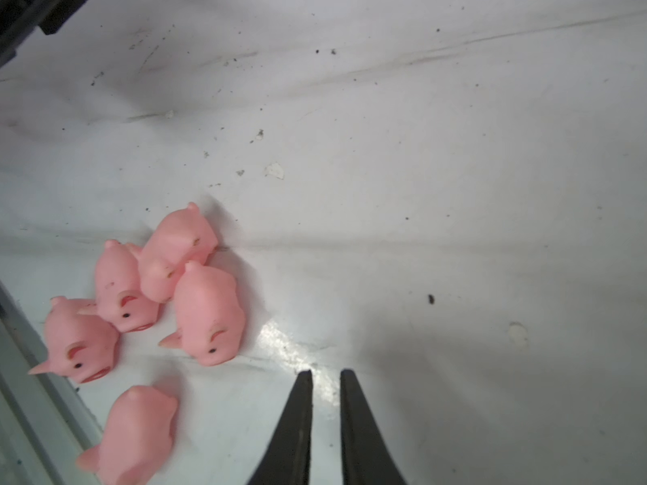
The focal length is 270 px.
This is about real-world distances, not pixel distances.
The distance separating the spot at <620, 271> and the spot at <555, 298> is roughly 2.5 centimetres.
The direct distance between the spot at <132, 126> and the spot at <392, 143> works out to 18.5 centimetres.
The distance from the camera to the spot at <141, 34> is 20.3 centimetres.
